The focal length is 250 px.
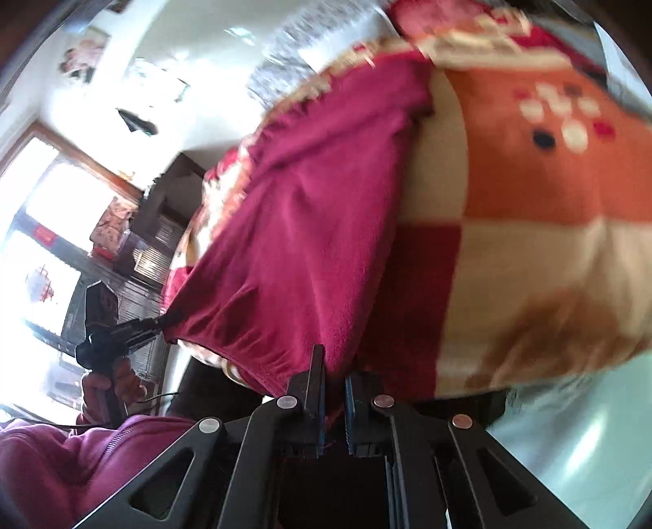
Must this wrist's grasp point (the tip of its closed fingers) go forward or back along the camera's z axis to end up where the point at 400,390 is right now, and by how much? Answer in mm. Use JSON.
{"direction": "forward", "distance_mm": 28}

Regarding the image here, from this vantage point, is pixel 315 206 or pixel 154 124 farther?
pixel 154 124

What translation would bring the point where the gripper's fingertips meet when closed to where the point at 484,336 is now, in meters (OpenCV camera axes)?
(0.095, -0.007, 0.002)

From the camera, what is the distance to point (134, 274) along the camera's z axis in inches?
73.46

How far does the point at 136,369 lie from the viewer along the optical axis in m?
1.801

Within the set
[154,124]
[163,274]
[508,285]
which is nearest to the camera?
[508,285]

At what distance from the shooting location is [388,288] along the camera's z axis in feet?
0.581

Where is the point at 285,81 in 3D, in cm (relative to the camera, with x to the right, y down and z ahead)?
(-19.4, -96.0, 85.2)

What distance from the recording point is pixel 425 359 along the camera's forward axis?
154 millimetres

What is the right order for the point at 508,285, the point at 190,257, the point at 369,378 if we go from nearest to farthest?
1. the point at 369,378
2. the point at 508,285
3. the point at 190,257

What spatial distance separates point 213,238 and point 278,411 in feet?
1.654

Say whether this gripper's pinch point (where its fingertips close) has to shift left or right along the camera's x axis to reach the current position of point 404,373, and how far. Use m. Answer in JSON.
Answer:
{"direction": "right", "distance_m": 0.051}

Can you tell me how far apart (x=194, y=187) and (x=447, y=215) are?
7.733 ft

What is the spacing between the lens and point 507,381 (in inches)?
4.76

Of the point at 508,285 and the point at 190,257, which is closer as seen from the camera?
the point at 508,285

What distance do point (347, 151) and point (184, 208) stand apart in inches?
98.79

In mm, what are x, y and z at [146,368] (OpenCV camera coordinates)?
(-1744, 760, 1881)

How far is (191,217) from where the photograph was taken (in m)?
2.308

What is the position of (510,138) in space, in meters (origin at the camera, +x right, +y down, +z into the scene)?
(0.178, -0.147, 0.163)

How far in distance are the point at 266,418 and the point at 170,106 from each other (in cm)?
211.9

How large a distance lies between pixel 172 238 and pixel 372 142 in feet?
8.832

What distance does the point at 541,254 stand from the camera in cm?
12.2

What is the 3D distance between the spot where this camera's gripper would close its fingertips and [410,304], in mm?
70

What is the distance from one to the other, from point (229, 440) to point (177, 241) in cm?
283.6

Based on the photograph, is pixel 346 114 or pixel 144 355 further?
pixel 144 355

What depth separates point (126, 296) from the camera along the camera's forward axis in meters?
1.860

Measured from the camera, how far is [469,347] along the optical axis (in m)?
0.137
